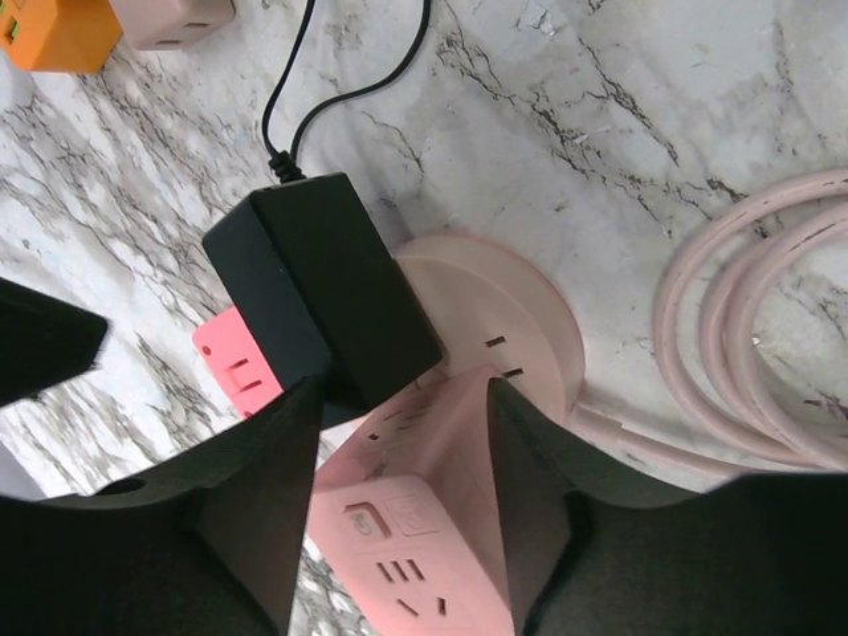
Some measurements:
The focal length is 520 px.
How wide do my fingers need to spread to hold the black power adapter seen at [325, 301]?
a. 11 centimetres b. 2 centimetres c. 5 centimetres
c
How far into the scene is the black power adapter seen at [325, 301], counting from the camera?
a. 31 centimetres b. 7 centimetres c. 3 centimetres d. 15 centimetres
d
